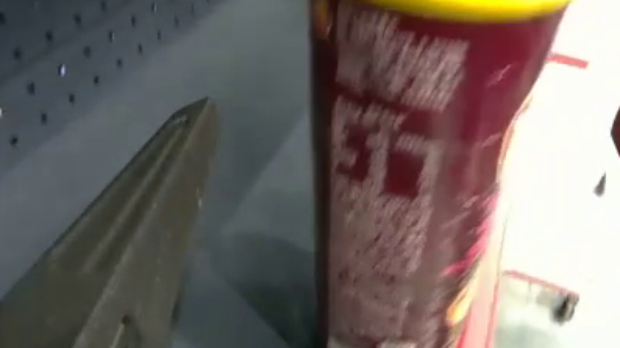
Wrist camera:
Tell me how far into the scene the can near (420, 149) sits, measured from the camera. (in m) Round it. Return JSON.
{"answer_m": 0.13}
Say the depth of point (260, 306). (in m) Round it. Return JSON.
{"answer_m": 0.28}
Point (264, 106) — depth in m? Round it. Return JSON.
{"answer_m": 0.40}
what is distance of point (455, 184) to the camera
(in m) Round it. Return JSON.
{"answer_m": 0.14}
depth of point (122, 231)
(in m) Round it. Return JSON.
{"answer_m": 0.09}
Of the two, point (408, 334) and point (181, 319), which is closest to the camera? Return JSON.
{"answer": "point (408, 334)"}
